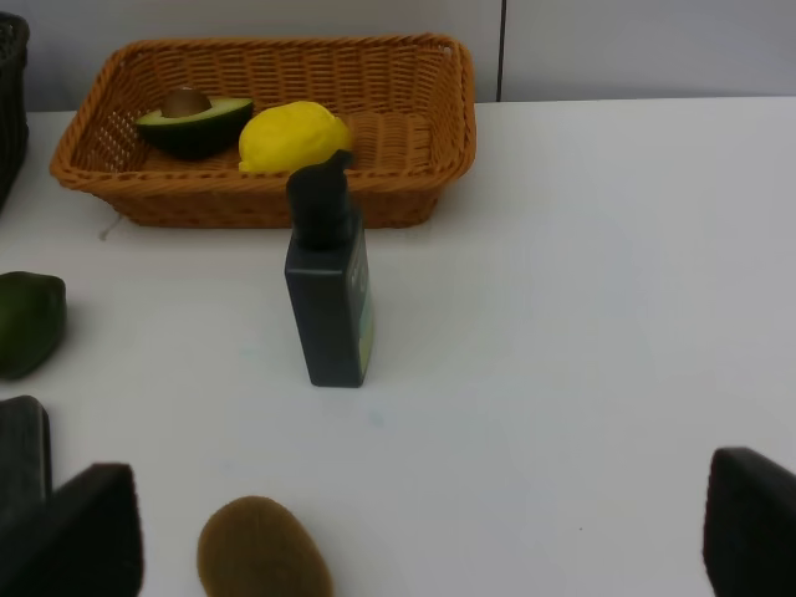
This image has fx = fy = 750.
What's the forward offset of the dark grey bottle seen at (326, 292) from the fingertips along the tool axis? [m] 0.262 m
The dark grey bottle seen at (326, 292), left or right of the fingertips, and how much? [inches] Left 1.5 in
